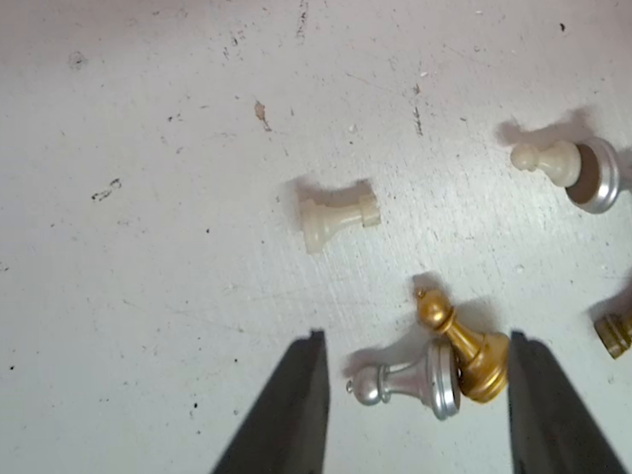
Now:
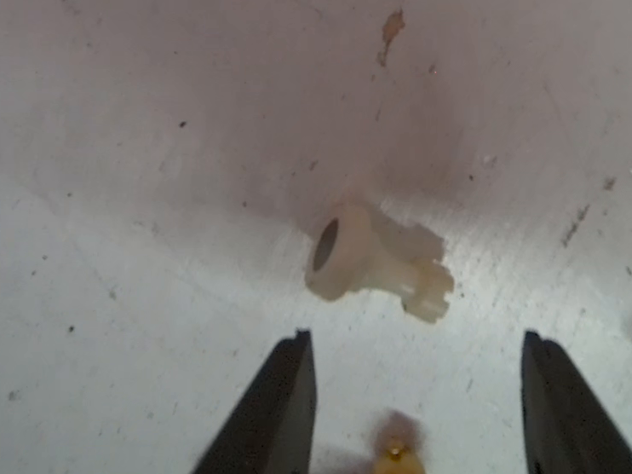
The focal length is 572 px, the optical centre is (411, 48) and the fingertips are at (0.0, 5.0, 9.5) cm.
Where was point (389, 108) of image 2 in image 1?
[289, 145]
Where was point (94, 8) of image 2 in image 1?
[133, 214]
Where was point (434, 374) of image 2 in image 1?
[414, 244]
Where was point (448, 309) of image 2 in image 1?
[390, 210]
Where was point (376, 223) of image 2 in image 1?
[321, 199]
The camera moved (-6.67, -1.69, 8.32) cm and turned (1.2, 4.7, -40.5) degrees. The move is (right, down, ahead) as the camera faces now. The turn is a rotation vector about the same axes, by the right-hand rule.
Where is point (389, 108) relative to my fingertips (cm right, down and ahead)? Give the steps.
In image 1: (289, 145)
Lens distortion: small
With the camera's turn undone = (289, 145) rotated by (-1.2, -4.7, 40.5) degrees = (203, 37)
Parallax in x = 203 - 389 = -186 px
Pixels from centre = 203 - 411 = -208 px
Depth = (focal length · move right - pixels from centre · move ahead) / parallax = (572 · (-6.67) - (-208) · 8.32) / (-186) = (-3815.24 - (-1730.56)) / (-186) = -2084.68 / (-186) = 11.2 cm
Right of the camera = (x - centre x) · depth / focal length = (389 - 411) · 11.2 / 572 = -0.4 cm
Down from the camera = (y - centre y) · depth / focal length = (108 - 48) · 11.2 / 572 = 1.2 cm
From the fingertips = (right, down, depth) - fingertips = (-0.4, 1.2, 11.2) - (0.0, 5.0, 9.5) = (-0.4, -3.8, 1.7) cm
Between the fingers? no
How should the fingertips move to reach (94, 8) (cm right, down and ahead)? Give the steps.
In image 1: (133, 214)
Lens distortion: small, but non-square pixels can throw off triangulation
Depth by eye ≈ 10.9 cm
Right of the camera = (x - centre x) · depth / focal length = (94 - 411) · 10.9 / 572 = -6.0 cm
Down from the camera = (y - centre y) · depth / focal length = (8 - 48) · 10.9 / 572 = -0.8 cm
From the fingertips = (right, down, depth) - fingertips = (-6.0, -0.8, 10.9) - (0.0, 5.0, 9.5) = (-6.0, -5.8, 1.4) cm
Between the fingers? no
